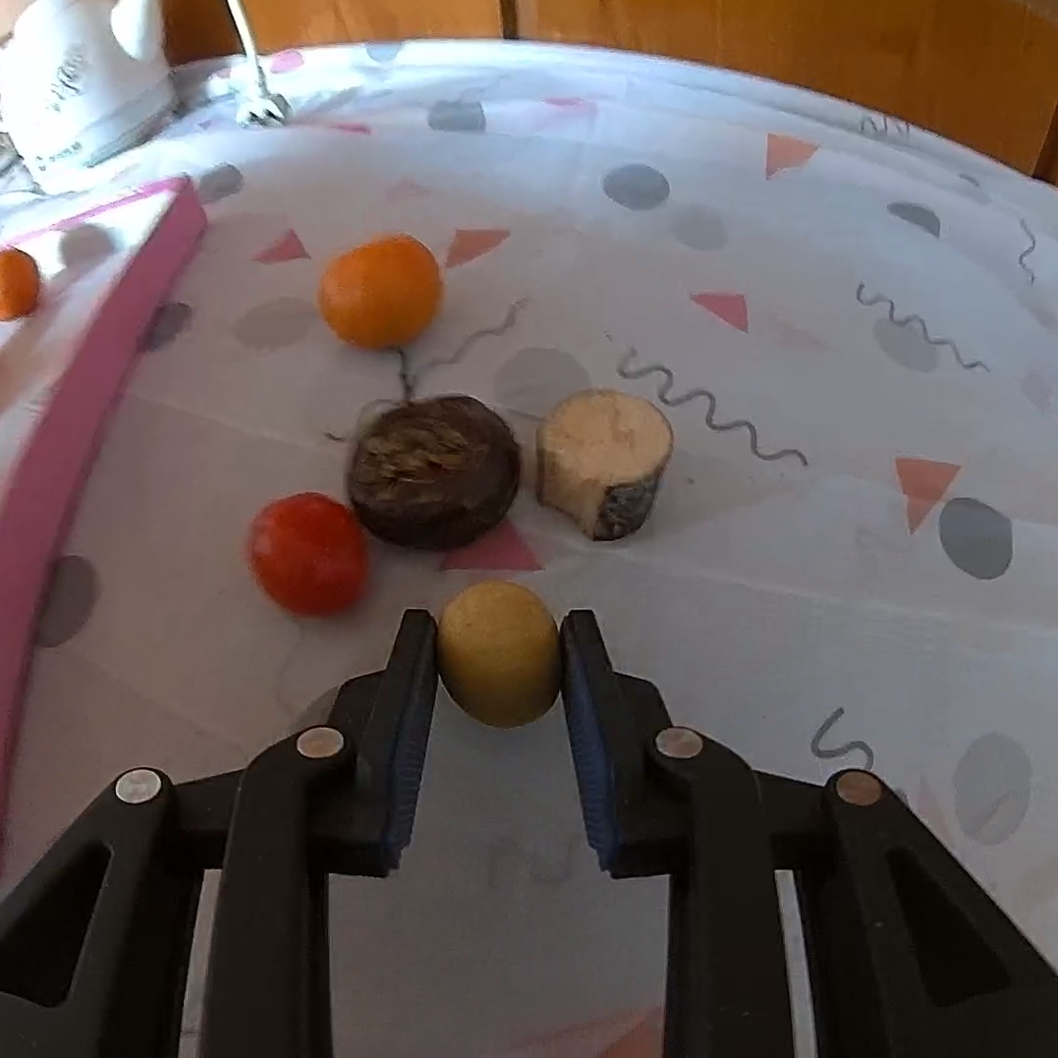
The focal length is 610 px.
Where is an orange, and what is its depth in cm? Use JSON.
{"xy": [379, 290], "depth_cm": 18.0}
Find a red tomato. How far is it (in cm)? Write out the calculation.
Position in the image: (306, 550)
Opposite edges: (307, 492), (307, 618)
Size in the image = 618 - 492 = 126 px
True size: about 3.0 cm
Distance from the camera = focal length * true size / size in the image = 610 * 3.0 / 126 = 14.5 cm
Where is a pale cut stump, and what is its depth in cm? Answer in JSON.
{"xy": [605, 463], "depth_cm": 14.2}
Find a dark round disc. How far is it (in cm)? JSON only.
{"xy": [433, 470], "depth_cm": 14.5}
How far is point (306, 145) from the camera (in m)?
0.277
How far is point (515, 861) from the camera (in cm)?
10.7
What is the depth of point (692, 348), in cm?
19.6
